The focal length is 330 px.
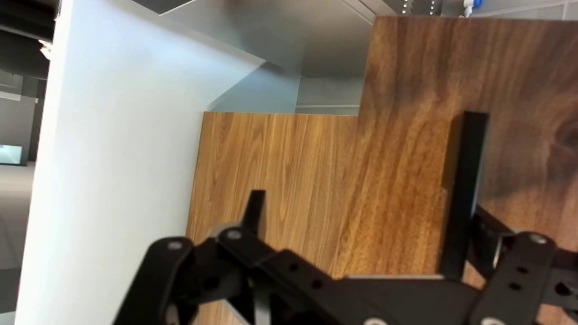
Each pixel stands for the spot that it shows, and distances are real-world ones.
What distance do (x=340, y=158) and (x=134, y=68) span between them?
512mm

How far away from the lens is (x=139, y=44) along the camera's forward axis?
736 millimetres

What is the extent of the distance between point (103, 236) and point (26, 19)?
439.4 centimetres

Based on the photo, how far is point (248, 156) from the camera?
70.6 centimetres

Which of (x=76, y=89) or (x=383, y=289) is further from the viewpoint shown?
(x=76, y=89)

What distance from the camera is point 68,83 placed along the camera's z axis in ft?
2.15

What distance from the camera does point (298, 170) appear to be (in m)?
0.60

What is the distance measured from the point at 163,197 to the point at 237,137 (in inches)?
9.90

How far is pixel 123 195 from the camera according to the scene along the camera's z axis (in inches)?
29.53

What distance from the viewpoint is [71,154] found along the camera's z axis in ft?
2.20

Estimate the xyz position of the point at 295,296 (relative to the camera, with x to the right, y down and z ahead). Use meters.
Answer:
(0.001, 0.032, 0.081)

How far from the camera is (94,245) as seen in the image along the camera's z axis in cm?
72.1

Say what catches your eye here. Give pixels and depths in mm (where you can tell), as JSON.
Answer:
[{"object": "dark wooden cabinet panel", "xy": [532, 81]}, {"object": "lighter wooden panel", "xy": [279, 158], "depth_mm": 637}, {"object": "pale wall panel", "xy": [122, 135], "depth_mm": 732}, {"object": "long black bar handle", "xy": [469, 180]}]

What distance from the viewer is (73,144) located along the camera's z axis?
671 mm

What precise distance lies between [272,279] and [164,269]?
0.107 feet

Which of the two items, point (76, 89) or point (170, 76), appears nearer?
point (76, 89)

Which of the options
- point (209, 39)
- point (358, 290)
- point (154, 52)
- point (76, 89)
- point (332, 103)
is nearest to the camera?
point (358, 290)

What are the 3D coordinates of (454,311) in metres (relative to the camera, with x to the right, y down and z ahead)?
(0.041, 0.037, 0.083)
